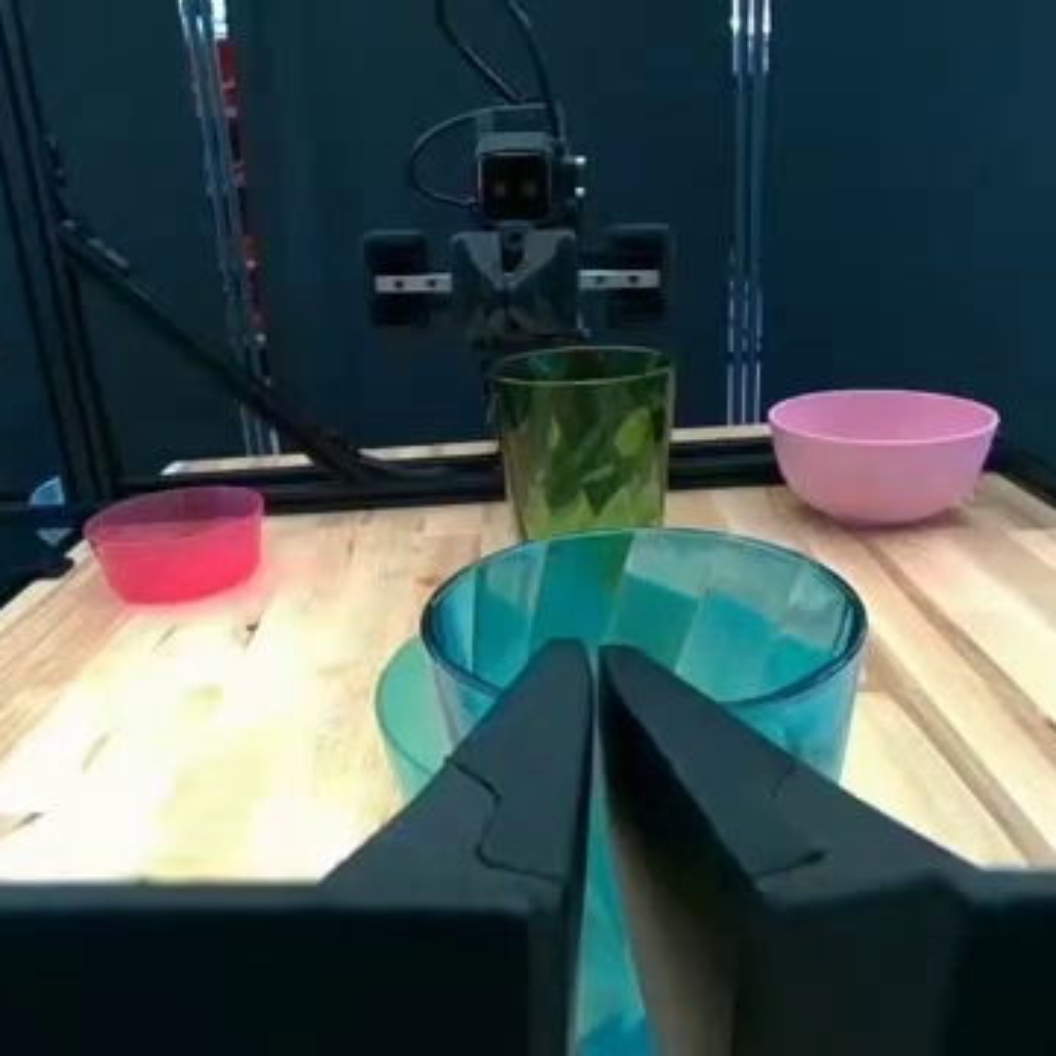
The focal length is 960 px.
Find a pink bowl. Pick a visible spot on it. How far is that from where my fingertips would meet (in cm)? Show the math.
Where the fingertips would meet: at (597, 693), depth ≈ 10.9 cm
Pink bowl: at (878, 450), depth ≈ 62.1 cm
Ahead = object depth - fingertip depth = 62.1 - 10.9 = 51.2 cm
Right of the fingertips ≈ 23.3 cm
Down from the fingertips ≈ -7.1 cm
Straight-line distance = sqrt(ahead^2 + right^2 + down^2) = sqrt(51.2^2 + 23.3^2 + (-7.1)^2) = 56.7 cm
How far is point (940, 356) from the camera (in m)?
1.605
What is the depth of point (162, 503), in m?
0.698
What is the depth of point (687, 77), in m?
1.493
